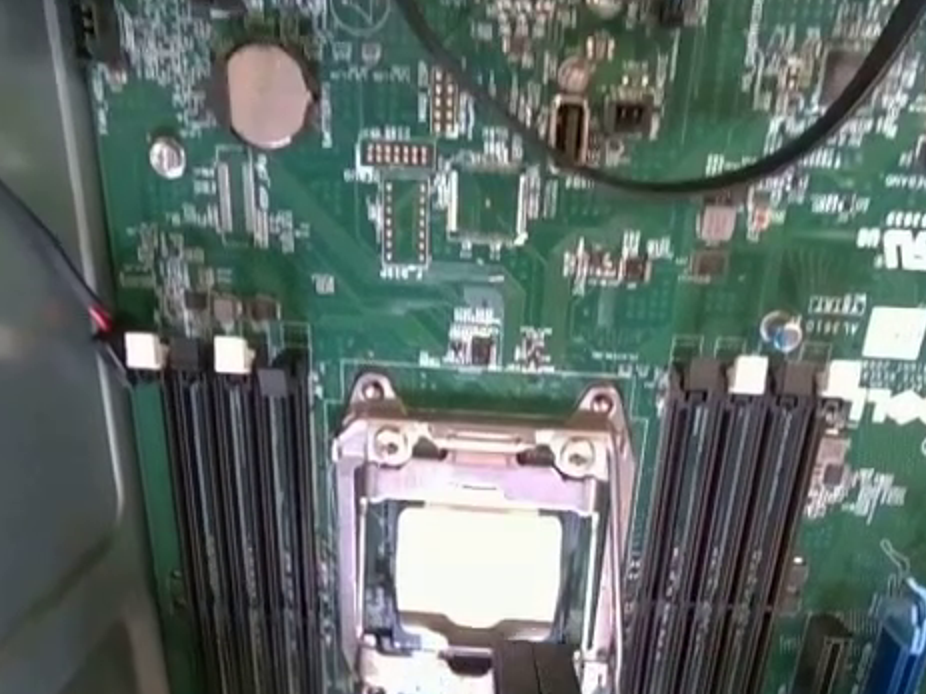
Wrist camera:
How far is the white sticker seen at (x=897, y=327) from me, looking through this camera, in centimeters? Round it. 18 centimeters
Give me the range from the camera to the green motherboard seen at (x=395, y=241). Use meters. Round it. 0.18 meters
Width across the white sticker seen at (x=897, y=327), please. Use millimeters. 13 millimeters
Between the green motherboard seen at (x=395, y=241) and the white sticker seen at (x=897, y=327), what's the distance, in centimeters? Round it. 12 centimeters
